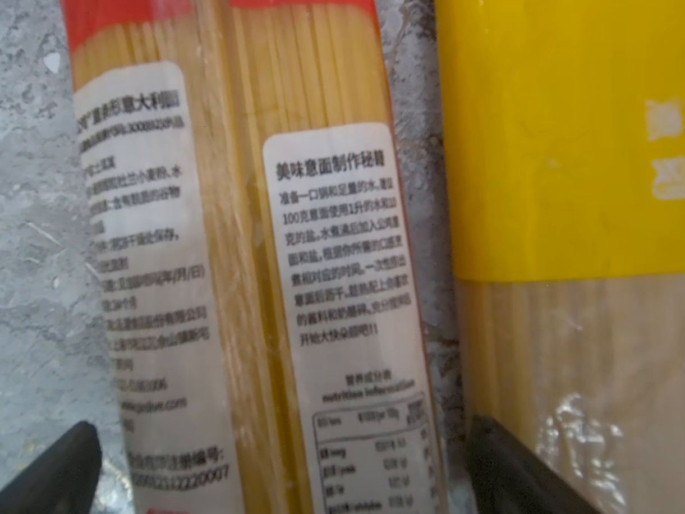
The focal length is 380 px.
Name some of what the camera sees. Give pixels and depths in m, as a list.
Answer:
- outer yellow bag [606,130]: 0.100 m
- red-ended bag [251,246]: 0.085 m

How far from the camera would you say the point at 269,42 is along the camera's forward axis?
0.266ft

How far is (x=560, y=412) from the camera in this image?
0.104 metres

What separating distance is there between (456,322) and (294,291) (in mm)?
60

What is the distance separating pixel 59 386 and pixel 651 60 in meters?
0.177

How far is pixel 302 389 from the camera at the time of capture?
0.291 feet

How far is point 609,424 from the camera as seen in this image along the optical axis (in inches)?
4.11

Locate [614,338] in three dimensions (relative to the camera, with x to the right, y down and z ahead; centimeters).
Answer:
(6.3, 1.8, 10.4)

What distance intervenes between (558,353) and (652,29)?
76mm

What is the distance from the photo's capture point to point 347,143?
0.088 metres

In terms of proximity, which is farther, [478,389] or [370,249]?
[478,389]

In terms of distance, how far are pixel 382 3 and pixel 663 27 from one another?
0.227ft

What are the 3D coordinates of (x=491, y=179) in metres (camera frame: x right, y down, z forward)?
(0.037, -0.019, 0.103)

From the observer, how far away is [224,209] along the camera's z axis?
84mm

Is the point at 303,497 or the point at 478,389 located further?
the point at 478,389

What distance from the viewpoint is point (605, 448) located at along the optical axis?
104 millimetres

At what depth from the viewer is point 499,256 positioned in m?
0.104

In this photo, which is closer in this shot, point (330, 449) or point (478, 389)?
point (330, 449)
